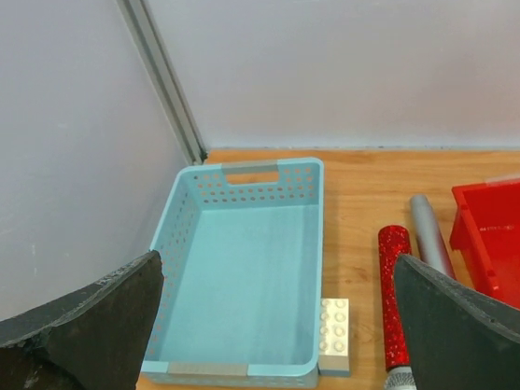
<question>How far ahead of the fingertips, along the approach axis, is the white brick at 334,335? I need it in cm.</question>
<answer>8.2 cm.</answer>
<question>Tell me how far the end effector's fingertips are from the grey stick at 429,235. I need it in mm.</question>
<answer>397 mm.</answer>
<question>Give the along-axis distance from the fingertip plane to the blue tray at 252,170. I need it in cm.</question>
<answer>32.6 cm.</answer>
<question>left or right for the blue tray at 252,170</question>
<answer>Left.</answer>
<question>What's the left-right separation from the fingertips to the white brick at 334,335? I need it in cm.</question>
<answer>Right 5.5 cm.</answer>
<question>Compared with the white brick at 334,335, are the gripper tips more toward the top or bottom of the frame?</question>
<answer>Top.</answer>
